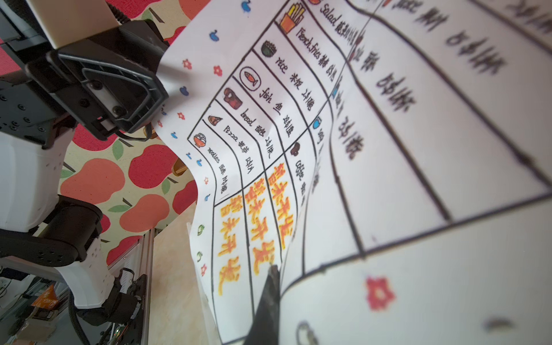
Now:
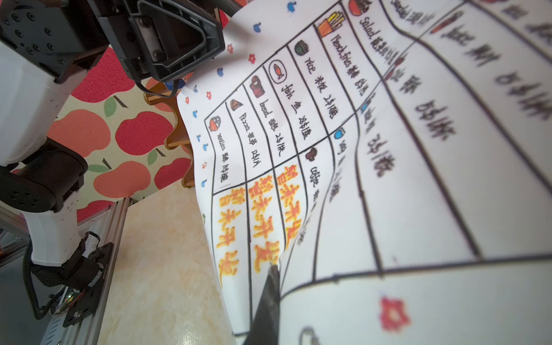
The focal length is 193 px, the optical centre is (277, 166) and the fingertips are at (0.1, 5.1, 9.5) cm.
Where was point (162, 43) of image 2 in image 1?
[118, 99]
